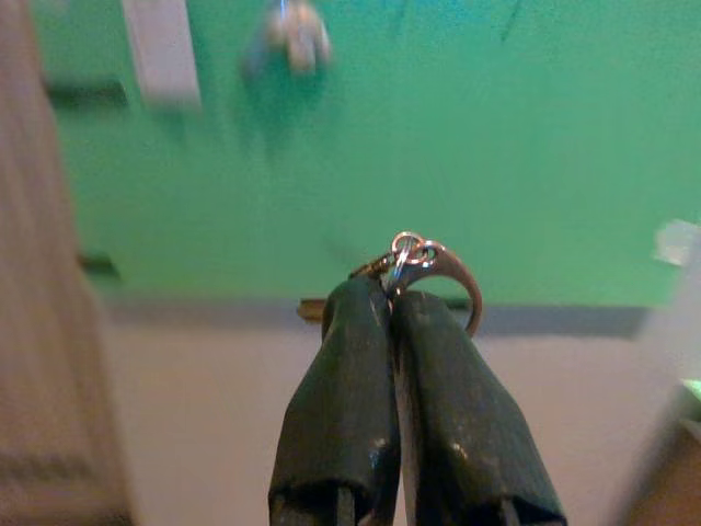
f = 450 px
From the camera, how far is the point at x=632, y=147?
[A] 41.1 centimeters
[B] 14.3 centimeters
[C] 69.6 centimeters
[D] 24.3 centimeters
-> A
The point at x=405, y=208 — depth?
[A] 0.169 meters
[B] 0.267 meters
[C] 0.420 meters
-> C
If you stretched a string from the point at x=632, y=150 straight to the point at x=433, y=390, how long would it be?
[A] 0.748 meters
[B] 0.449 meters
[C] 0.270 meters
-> B
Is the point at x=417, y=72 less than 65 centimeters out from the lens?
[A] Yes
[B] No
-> A
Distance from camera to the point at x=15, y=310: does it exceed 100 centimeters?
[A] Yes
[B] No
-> B
